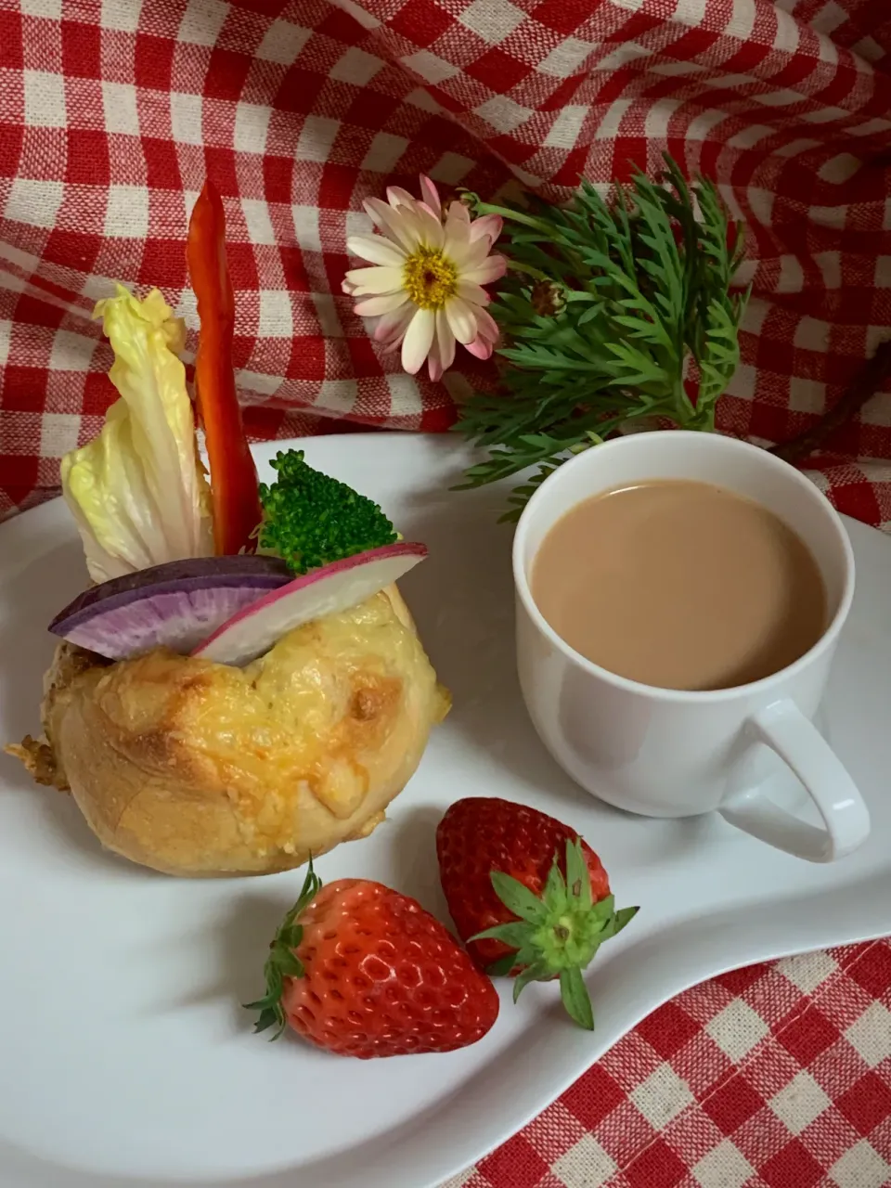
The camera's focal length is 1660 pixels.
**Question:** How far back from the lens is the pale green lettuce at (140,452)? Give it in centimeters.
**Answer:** About 37 centimeters from the camera.

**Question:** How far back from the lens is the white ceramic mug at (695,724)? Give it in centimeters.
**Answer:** About 36 centimeters from the camera.

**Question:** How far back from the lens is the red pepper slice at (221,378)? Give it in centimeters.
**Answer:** About 37 centimeters from the camera.

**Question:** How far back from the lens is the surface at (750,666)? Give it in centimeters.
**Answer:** About 37 centimeters from the camera.

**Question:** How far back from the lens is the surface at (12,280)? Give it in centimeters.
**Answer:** About 41 centimeters from the camera.

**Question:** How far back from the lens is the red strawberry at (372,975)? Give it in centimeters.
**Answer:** About 36 centimeters from the camera.

